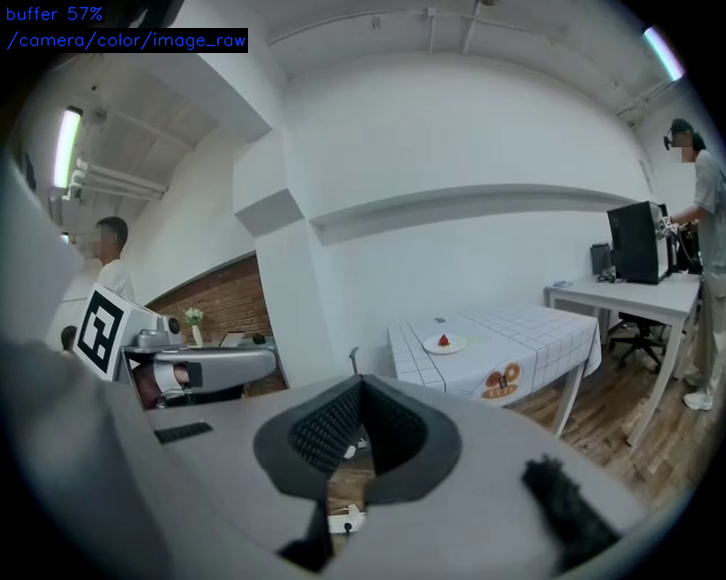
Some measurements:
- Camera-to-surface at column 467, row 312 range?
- 34.8 inches
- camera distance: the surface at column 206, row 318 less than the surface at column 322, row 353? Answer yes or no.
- no
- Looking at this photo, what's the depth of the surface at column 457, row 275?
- 38.9 inches
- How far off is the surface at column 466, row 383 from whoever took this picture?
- 15.2 inches
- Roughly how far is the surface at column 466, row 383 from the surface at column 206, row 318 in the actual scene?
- 83.6 inches
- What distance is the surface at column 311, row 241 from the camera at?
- 37.2 inches
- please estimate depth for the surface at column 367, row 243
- 41.2 inches
